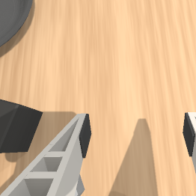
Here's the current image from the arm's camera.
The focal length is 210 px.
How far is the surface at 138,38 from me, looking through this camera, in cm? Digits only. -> 18.1
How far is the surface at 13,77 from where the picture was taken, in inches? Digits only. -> 7.7
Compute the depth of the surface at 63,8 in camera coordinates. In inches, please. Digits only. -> 8.0
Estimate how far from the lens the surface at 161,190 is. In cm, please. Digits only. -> 15.3
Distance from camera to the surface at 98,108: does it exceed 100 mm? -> Yes.
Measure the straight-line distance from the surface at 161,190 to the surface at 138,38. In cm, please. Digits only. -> 12.1
